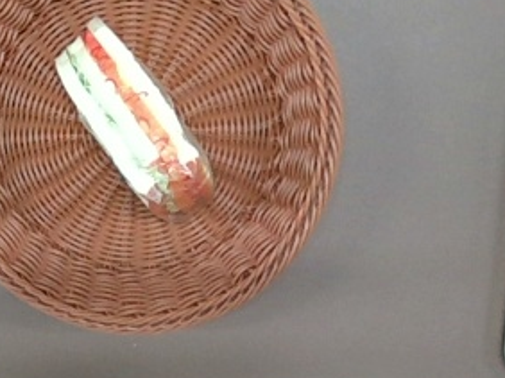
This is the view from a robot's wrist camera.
What's the grasp width for the sandwich at x=135, y=120? Round it. Tell me briefly.

About 0.05 meters across.

Is the sandwich at x=135, y=120 or the round reddish-brown basket at x=8, y=233 the nearer one? Tell me briefly.

That's the sandwich.

